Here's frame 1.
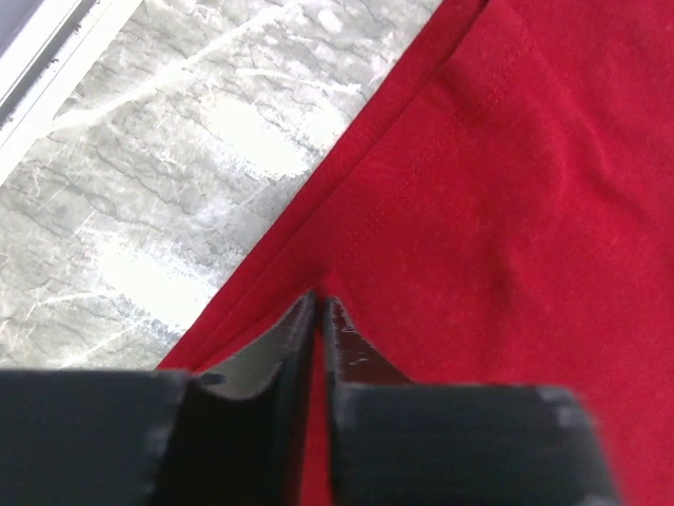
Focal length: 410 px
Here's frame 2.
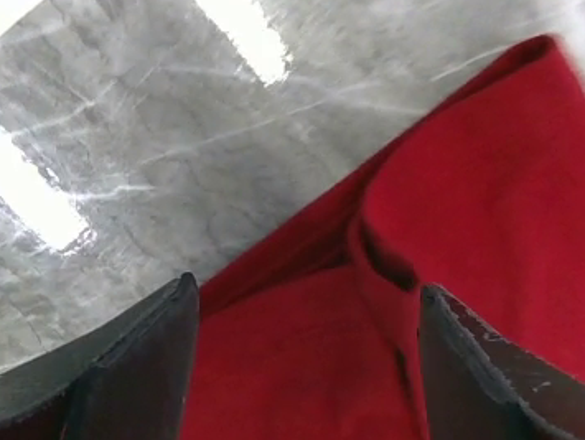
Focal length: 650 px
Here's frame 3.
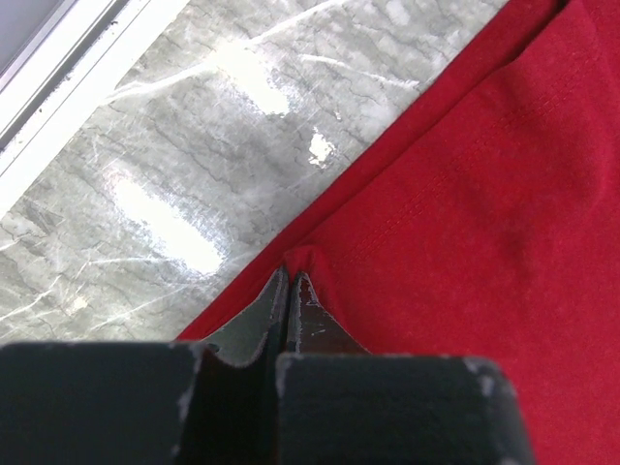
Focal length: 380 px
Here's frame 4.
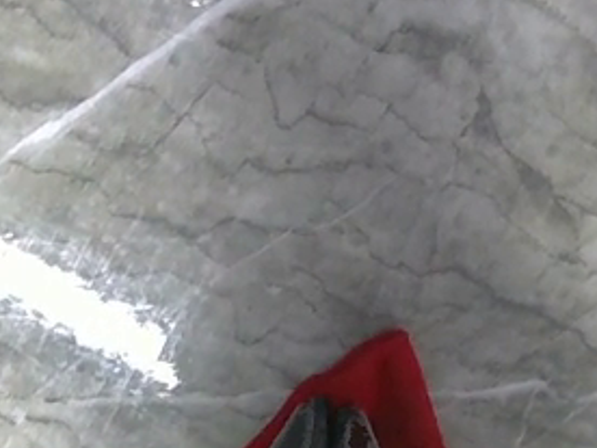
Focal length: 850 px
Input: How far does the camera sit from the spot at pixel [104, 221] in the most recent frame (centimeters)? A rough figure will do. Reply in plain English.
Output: Depth: 14 cm.
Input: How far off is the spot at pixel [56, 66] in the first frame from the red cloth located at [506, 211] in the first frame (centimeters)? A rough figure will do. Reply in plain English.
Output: I get 18 cm.
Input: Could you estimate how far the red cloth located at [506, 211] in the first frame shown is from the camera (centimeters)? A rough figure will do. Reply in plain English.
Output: 17 cm.
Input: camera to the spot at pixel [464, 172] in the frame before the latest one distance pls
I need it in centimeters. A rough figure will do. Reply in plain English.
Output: 16 cm or so.
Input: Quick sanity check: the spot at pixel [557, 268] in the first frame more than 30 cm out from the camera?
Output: No
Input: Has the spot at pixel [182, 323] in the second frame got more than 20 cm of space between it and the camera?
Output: No
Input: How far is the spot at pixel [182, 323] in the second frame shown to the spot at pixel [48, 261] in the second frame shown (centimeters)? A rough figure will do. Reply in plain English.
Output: Estimated: 9 cm.
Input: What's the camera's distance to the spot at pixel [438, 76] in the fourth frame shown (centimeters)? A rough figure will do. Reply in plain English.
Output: About 14 cm.
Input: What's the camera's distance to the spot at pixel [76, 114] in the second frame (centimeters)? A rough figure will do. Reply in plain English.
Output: 20 cm, roughly.
